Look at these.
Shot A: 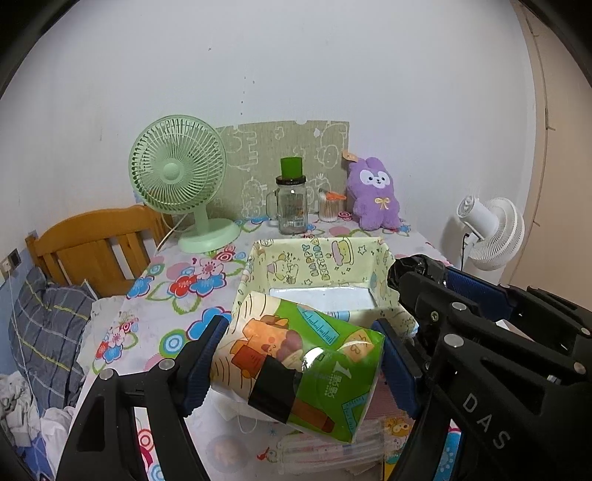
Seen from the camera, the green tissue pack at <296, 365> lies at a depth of nine centimetres.
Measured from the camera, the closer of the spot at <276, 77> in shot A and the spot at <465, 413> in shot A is the spot at <465, 413> in shot A.
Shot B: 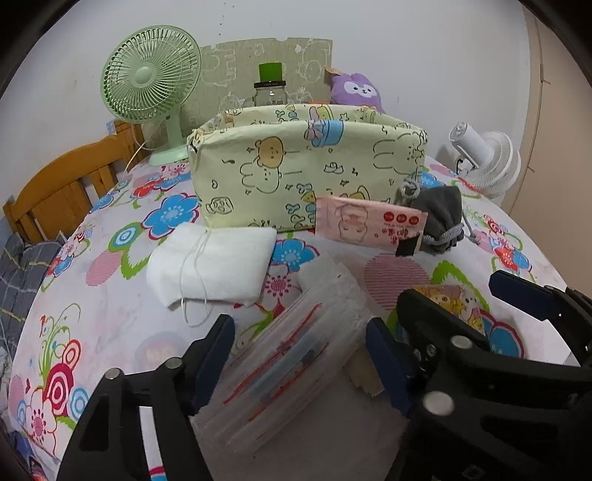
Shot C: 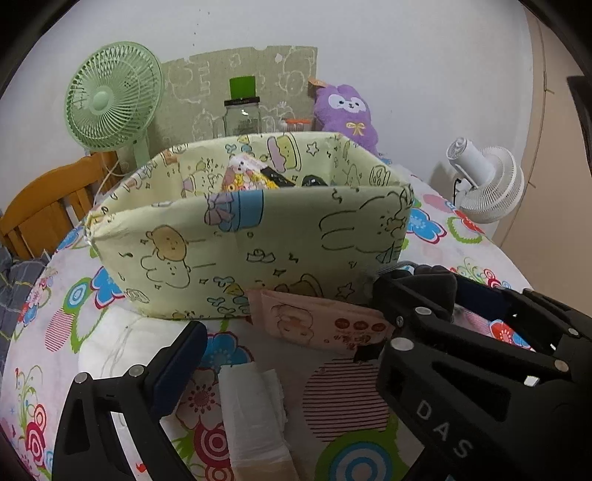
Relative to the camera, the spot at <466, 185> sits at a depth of fifty-three centimetres.
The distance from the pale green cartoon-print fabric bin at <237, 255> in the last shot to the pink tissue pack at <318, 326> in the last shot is six centimetres.
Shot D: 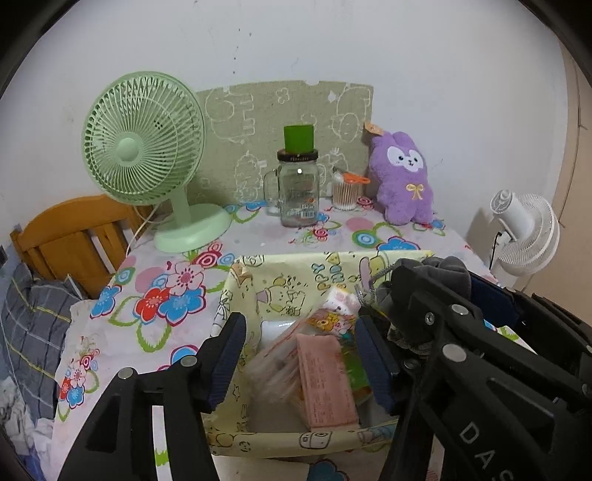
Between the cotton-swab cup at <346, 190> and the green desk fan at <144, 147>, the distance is thirty-eight centimetres.
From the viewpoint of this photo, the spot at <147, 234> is forty-four centimetres away.
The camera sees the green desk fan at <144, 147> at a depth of twenty-two centimetres.
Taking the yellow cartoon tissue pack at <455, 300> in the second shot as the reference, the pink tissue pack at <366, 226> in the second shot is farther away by six centimetres.
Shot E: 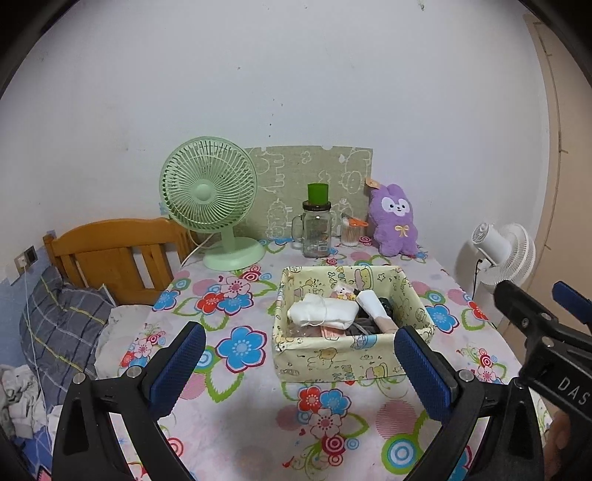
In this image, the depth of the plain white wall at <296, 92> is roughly fifty-one centimetres.
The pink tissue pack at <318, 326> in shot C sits thirteen centimetres from the camera.
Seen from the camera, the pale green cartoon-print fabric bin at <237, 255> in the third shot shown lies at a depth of twelve centimetres.
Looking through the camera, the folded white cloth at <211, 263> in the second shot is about fourteen centimetres away.
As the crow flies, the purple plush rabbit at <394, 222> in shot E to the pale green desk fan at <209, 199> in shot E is forty-six centimetres.
